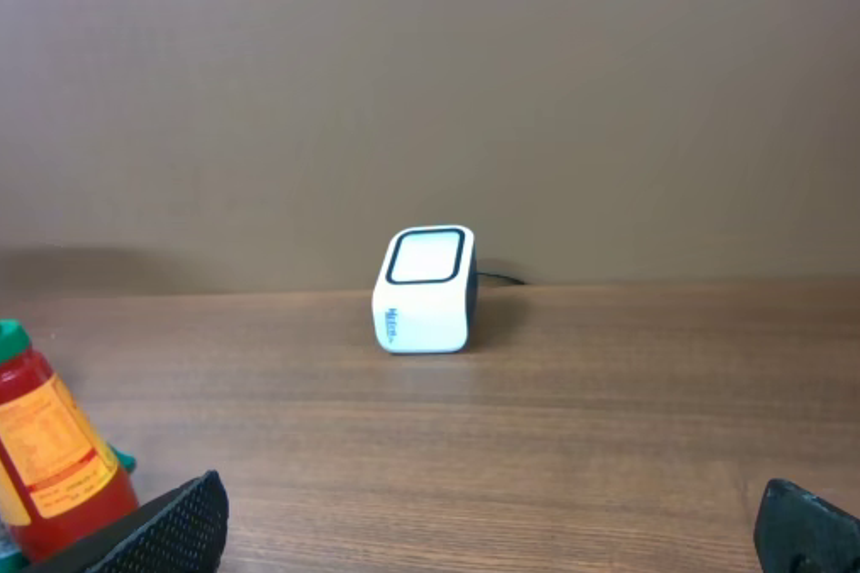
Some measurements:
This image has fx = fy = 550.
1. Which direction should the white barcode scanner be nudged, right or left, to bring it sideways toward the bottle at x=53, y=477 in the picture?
Left.
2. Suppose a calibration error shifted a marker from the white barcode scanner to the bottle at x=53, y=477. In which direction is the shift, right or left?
Left.
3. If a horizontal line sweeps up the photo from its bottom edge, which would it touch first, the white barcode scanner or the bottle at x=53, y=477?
The bottle.
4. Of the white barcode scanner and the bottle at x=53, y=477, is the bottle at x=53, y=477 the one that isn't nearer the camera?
No.
